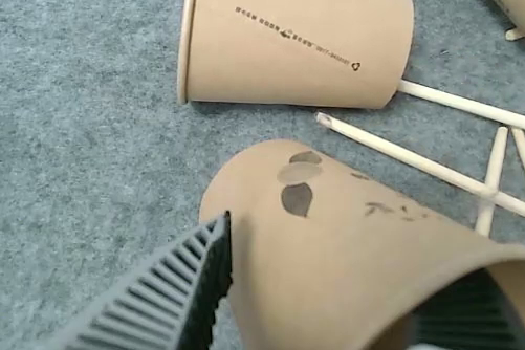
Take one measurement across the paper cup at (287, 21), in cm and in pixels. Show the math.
Physical size ~ 8.6 cm
Edge pixels: (183, 10), (410, 36)
Size in the image = sqrt((410 - 183)**2 + (36 - 10)**2) = 228 px
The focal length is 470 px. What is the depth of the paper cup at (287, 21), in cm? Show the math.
Distance = focal length * physical size / size in the image = 470 * 8.6 / 228 = 17.7 cm
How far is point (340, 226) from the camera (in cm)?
11.3
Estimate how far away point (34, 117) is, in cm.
21.7
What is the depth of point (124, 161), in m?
0.207
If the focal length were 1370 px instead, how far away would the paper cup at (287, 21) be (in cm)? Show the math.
Distance = focal length * physical size / size in the image = 1370 * 8.6 / 228 = 51.7 cm
